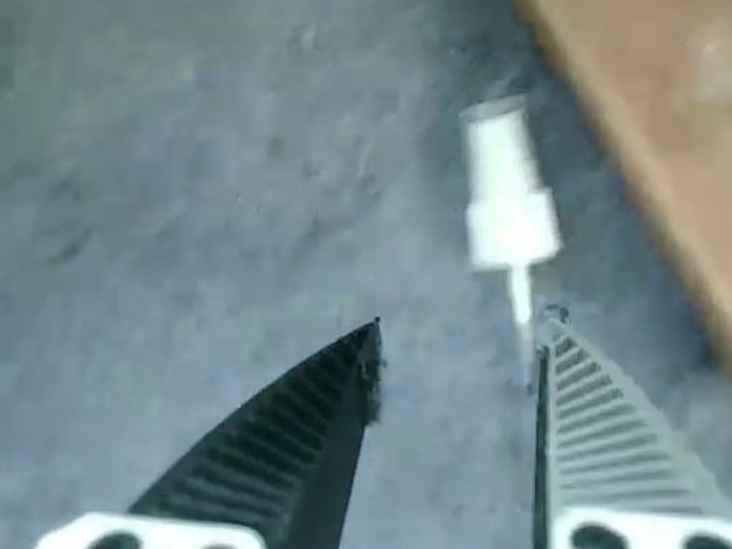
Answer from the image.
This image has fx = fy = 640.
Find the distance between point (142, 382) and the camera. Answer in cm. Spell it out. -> Twenty-one centimetres.
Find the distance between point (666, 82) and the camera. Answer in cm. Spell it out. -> Sixteen centimetres.
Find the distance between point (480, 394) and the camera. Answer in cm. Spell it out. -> Nineteen centimetres.
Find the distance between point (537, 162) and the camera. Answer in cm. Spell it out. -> Seventeen centimetres.
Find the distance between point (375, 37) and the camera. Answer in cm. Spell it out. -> Eighteen centimetres.
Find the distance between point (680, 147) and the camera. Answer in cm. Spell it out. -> Sixteen centimetres.
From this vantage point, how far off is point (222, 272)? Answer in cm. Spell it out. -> Twenty centimetres.
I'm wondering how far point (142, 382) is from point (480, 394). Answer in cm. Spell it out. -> Eleven centimetres.
